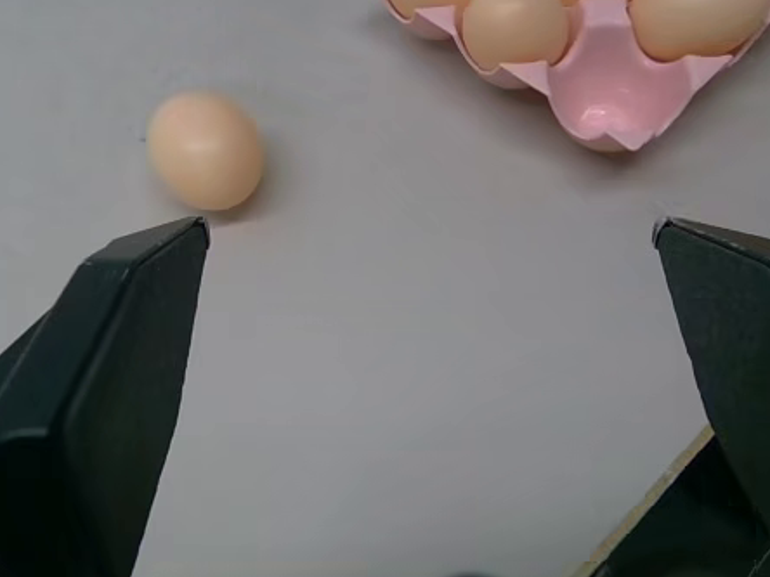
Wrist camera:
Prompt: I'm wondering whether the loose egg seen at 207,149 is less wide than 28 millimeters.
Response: No

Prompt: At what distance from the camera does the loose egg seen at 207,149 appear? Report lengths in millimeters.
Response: 225 millimeters

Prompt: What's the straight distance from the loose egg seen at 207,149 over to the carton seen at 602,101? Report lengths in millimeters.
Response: 148 millimeters

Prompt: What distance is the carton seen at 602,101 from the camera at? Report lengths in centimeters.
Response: 26 centimeters

